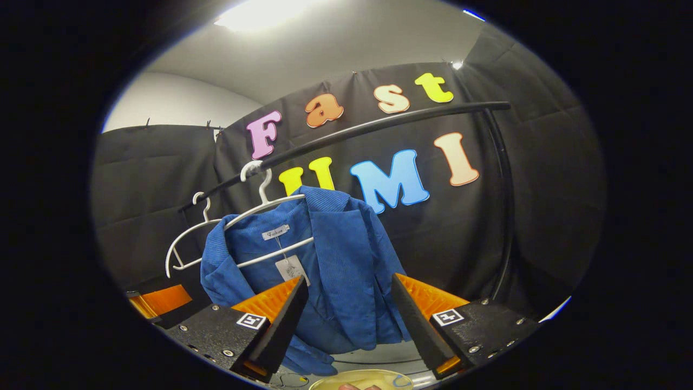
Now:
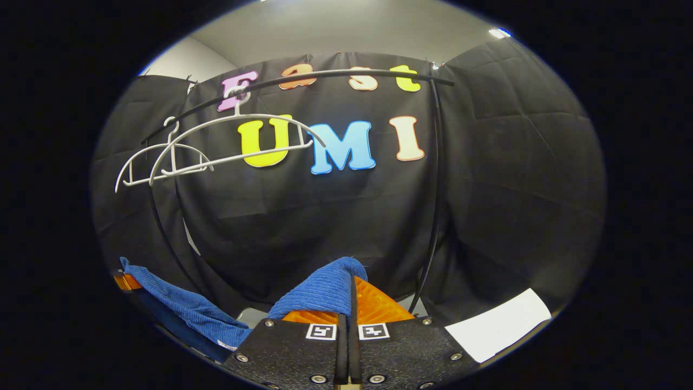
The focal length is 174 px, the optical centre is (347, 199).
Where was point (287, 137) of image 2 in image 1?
[332, 182]
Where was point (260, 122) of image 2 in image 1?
[299, 169]
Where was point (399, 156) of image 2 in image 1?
[453, 181]
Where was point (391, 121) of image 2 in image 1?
[436, 143]
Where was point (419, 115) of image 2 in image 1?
[463, 129]
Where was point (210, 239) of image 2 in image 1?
hidden
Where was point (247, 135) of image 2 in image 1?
[290, 184]
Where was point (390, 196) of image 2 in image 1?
[450, 227]
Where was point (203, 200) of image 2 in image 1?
hidden
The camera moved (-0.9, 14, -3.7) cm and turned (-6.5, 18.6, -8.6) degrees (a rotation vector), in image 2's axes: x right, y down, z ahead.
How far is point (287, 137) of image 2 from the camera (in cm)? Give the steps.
Same point in image 1: (332, 182)
Lens distortion: too large to triangulate
Depth by eye ≈ 85.2 cm
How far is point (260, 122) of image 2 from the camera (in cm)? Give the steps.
Same point in image 1: (299, 169)
Lens distortion: too large to triangulate
Depth by eye ≈ 80.8 cm
